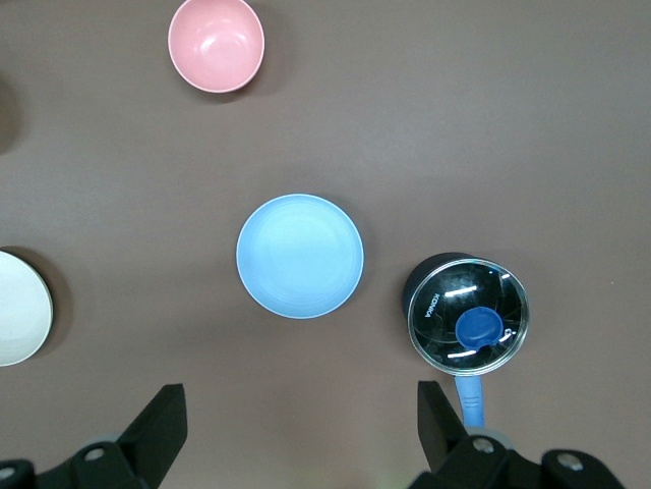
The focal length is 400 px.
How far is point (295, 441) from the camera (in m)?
0.69
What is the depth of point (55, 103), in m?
0.62
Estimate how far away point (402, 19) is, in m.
0.58
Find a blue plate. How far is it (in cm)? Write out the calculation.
Pixel: (299, 243)
Edge pixels: (236, 256), (362, 256)
Size in the image = 362 - 236 = 126 px
True size ~ 19.8 cm
Depth = focal length * true size / size in the image = 400 * 19.8 / 126 = 62.9 cm
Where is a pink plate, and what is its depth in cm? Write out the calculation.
Pixel: (216, 40)
Edge pixels: (169, 46), (263, 46)
Size in the image = 263 - 169 = 94 px
True size ~ 13.7 cm
Depth = focal length * true size / size in the image = 400 * 13.7 / 94 = 58.3 cm
